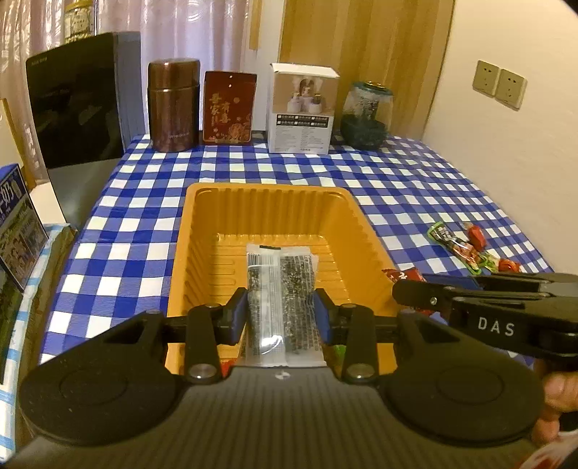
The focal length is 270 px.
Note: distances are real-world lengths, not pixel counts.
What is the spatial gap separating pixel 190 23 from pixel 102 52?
2.677 ft

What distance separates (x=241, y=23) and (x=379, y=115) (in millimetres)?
1050

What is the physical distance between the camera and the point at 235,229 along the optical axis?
0.360 m

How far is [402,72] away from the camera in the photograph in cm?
62.5

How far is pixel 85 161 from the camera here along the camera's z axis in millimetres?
652

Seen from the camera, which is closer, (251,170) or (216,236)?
(216,236)

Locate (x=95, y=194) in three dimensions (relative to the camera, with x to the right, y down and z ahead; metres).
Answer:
(-0.608, -0.110, 0.727)

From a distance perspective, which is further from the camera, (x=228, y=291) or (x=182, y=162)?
(x=182, y=162)

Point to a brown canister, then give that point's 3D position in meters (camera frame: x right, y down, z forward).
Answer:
(173, 105), at (-0.217, -0.251, 0.476)

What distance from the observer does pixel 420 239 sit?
39.9 cm

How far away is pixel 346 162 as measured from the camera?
57.4cm

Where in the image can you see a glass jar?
(367,115)

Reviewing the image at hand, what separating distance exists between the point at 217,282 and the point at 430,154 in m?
0.722

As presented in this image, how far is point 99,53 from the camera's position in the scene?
18.43 inches

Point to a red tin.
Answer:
[228,108]

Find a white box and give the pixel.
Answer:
(302, 108)

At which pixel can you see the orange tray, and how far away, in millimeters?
(269, 202), 353 millimeters

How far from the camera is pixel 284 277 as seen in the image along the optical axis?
0.520 ft

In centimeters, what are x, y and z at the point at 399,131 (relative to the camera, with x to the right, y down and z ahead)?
(37.7, -31.1, 76.2)

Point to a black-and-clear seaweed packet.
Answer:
(280, 296)

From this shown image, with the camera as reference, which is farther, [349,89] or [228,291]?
[349,89]

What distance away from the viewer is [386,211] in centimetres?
44.9

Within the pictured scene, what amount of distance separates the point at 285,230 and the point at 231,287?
0.387 ft
